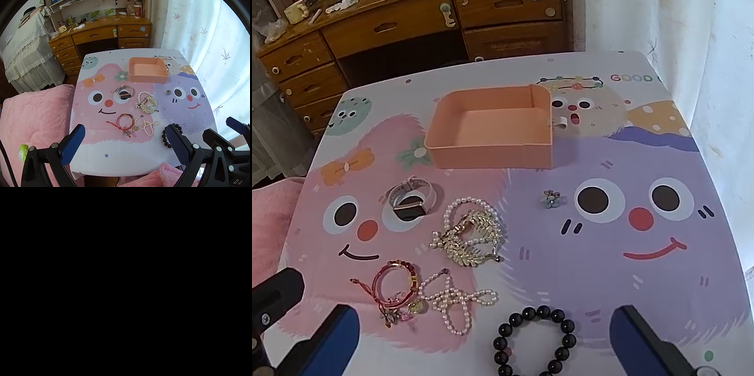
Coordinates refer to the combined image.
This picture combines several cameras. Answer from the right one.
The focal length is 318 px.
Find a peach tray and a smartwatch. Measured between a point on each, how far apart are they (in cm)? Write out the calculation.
Peach tray: pixel (492, 154), depth ~ 41.8 cm
Smartwatch: pixel (412, 200), depth ~ 44.5 cm
Difference across the image ~ 12.8 cm
Depth difference = 44.5 - 41.8 = 2.7 cm
Distance = sqrt(difference across the image**2 + depth difference**2) = sqrt(12.8**2 + 2.7**2) = 13.1 cm
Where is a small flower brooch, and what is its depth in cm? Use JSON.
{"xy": [552, 199], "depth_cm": 39.0}
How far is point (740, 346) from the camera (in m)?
0.255
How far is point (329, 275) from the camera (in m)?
0.408
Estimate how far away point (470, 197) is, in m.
0.421
